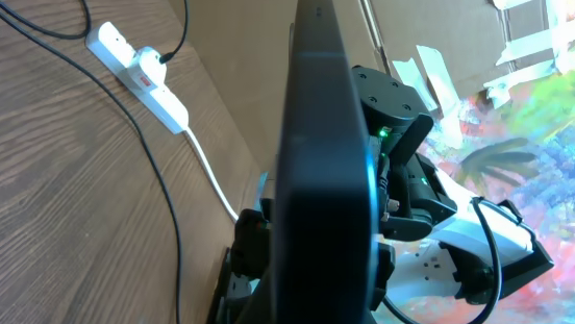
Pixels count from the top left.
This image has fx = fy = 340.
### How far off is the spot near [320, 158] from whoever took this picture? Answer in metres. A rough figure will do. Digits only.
0.05

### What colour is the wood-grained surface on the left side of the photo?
The wood-grained surface is brown.

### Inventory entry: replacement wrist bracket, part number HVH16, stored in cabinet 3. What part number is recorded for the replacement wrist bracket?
The recorded part number is HVH16.

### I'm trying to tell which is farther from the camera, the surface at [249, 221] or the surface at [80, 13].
surface at [80, 13]

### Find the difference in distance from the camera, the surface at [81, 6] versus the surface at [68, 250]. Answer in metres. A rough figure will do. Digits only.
0.16

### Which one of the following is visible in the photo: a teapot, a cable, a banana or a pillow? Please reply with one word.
Cable

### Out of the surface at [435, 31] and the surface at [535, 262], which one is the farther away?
surface at [435, 31]

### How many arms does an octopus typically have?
An octopus typically has eight arms.

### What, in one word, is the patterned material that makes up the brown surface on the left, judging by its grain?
Wood

